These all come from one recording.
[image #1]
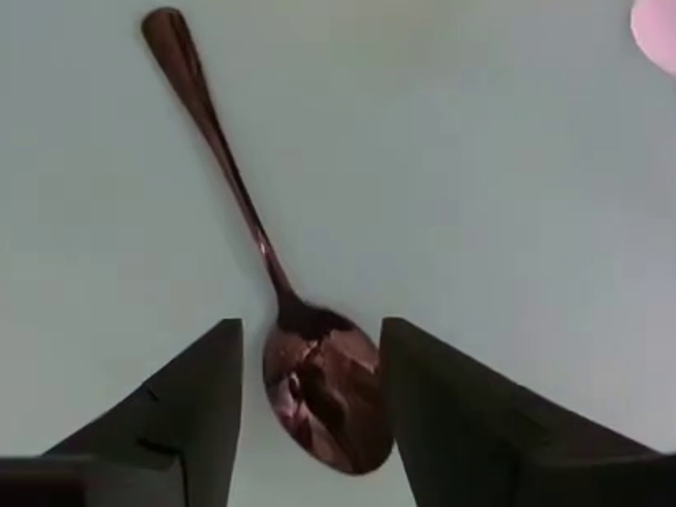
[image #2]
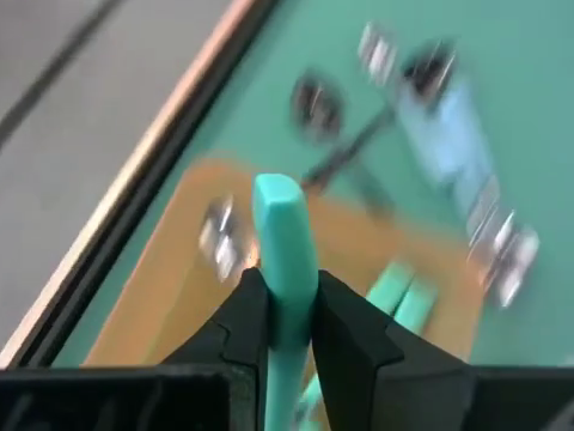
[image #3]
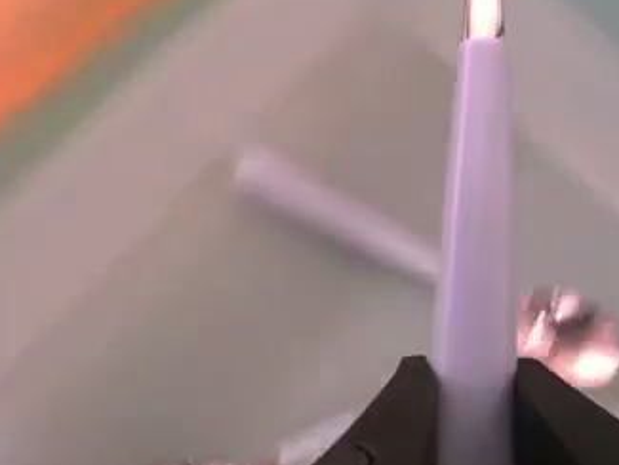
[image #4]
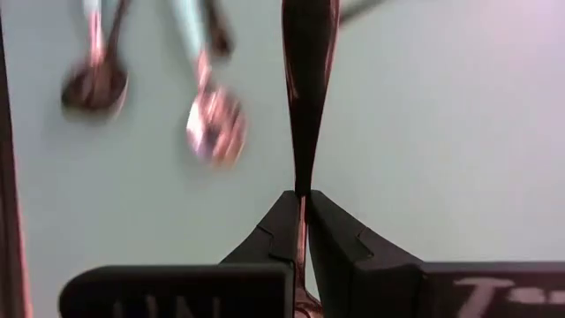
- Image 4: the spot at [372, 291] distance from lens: 5.2cm
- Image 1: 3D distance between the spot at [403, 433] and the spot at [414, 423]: 0.6cm
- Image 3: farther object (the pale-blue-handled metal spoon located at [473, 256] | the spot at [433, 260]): The spot at [433, 260]
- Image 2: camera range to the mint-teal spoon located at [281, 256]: 8.8cm
